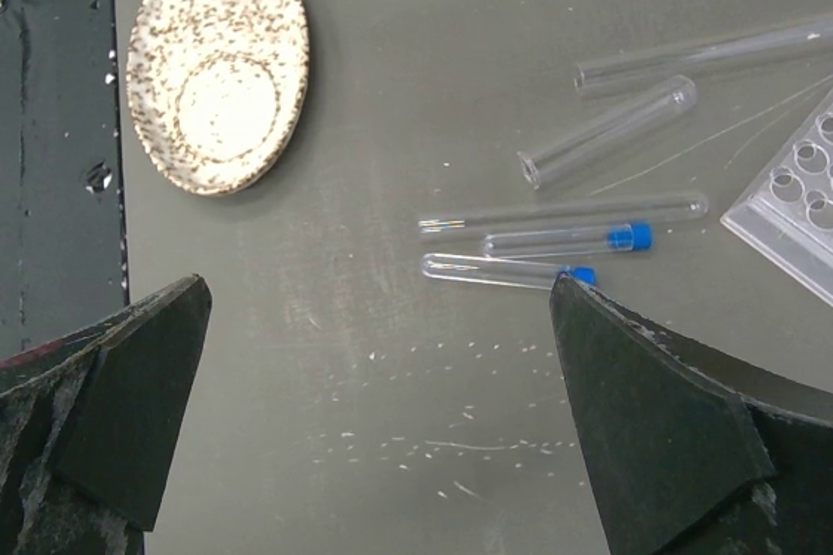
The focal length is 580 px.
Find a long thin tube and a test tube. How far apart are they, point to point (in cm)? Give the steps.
Long thin tube: at (685, 204), depth ≈ 30.2 cm
Test tube: at (547, 165), depth ≈ 31.6 cm
Offset in the image plane ≈ 7.2 cm
Depth offset = 31.6 - 30.2 = 1.4 cm
Distance = √(offset in the image plane² + depth offset²) = √(7.2² + 1.4²) = 7.3 cm
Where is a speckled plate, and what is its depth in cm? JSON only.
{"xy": [217, 61], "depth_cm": 35.2}
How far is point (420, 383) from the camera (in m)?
0.299
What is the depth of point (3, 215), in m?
0.348
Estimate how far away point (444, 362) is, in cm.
30.0
